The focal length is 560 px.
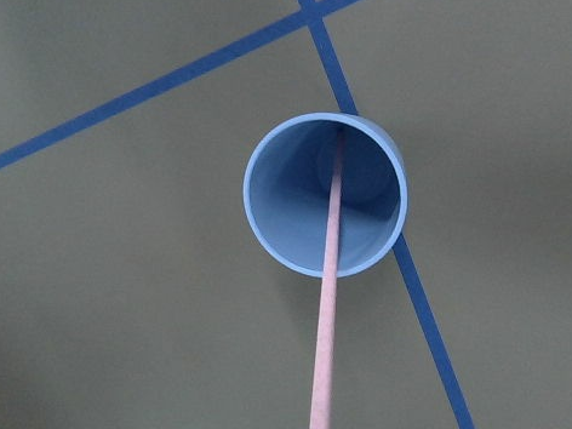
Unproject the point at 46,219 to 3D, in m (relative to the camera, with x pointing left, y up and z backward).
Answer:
(0.182, -0.004, -0.432)

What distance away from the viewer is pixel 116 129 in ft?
1.311

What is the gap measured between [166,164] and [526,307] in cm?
25.9

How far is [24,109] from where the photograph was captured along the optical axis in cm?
41.5

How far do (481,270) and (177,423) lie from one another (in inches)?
10.33

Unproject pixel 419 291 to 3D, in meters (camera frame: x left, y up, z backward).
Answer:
(-0.089, -0.051, -0.370)

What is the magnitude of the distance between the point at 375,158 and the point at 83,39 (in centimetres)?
21.7

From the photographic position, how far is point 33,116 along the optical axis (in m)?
0.414

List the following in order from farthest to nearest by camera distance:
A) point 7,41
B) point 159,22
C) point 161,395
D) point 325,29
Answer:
point 161,395 > point 7,41 > point 159,22 > point 325,29

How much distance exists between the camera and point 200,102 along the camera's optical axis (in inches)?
14.92

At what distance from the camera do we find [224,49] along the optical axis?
36.6 cm

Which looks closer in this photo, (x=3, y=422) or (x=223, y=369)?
(x=223, y=369)

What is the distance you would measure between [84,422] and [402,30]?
0.392m

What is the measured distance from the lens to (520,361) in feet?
1.194

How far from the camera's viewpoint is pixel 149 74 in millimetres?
383

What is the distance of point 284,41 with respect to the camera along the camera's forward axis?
1.167ft

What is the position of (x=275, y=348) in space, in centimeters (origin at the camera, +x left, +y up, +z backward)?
(0.7, -9.7, -40.8)

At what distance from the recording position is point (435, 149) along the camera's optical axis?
348 mm

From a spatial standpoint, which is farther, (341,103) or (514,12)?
(341,103)

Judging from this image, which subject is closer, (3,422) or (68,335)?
(68,335)

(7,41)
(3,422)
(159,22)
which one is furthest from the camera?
(3,422)

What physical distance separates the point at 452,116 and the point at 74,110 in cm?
26.1

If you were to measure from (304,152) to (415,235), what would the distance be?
0.300ft
